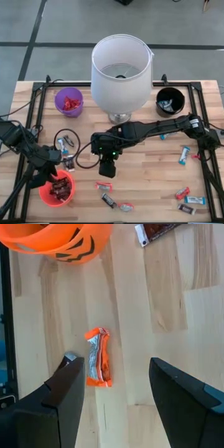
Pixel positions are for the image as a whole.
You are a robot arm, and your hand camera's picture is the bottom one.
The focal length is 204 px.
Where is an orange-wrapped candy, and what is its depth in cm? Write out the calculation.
Pixel: (99, 366)
Edge pixels: (97, 327), (99, 386)
Apparent size = sqrt((99 - 97)^2 + (386 - 327)^2) = 59 px
True size ≈ 8.1 cm
Depth = focal length * true size / apparent size = 204 * 8.1 / 59 = 28.0 cm
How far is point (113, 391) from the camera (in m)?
0.281
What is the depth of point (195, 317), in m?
0.248
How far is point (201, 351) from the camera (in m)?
0.244
